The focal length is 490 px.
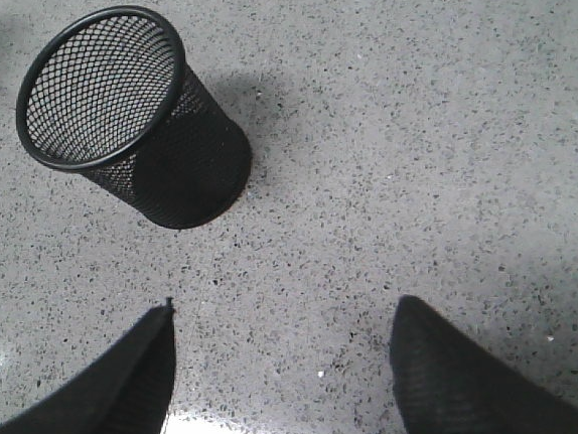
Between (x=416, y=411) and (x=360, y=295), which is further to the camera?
(x=360, y=295)

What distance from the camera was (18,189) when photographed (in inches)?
13.89

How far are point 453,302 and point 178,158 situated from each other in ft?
0.500

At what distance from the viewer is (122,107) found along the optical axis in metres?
0.297

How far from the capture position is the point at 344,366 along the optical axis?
250 mm

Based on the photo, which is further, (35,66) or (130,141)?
(35,66)

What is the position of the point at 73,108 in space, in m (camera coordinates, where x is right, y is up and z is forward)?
(-0.118, 0.059, 0.268)

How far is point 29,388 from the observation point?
0.296 metres

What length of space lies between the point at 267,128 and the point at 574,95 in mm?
172

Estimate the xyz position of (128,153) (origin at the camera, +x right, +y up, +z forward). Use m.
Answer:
(-0.070, 0.027, 0.213)

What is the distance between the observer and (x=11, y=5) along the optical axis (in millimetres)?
430

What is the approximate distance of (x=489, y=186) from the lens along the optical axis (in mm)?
259

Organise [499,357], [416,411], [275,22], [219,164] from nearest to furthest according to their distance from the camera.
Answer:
[416,411], [499,357], [219,164], [275,22]

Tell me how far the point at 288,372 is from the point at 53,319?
0.154 metres

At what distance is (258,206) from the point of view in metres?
0.294

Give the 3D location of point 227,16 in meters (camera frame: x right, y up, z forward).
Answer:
(-0.045, 0.145, 0.354)

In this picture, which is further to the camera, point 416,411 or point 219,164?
point 219,164

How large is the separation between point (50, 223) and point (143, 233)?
7.3 centimetres

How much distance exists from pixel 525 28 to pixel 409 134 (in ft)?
0.295

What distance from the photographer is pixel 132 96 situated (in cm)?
29.5

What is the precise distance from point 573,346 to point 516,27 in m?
0.178

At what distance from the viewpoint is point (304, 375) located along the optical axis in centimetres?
25.4

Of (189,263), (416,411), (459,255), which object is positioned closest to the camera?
(416,411)
